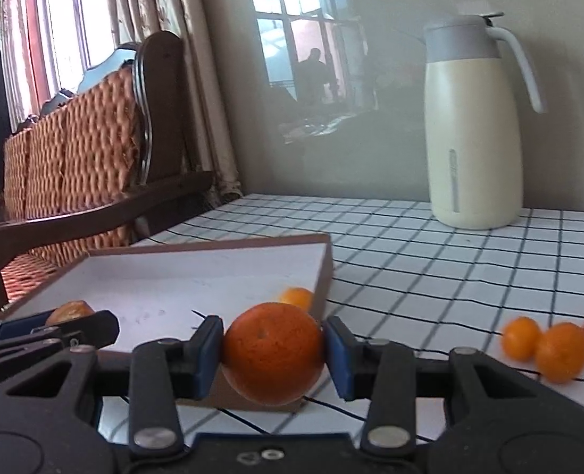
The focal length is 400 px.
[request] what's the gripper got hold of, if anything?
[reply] a round orange fruit
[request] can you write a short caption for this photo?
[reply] a robot gripper works at a table with a tray, some round orange fruit and a tall jug.
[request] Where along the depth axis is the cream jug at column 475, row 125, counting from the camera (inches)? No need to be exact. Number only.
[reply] 17
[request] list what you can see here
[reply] black gripper, orange fruits, white and brown tray, cream jug, checked tablecloth, woven-back chair, curtains
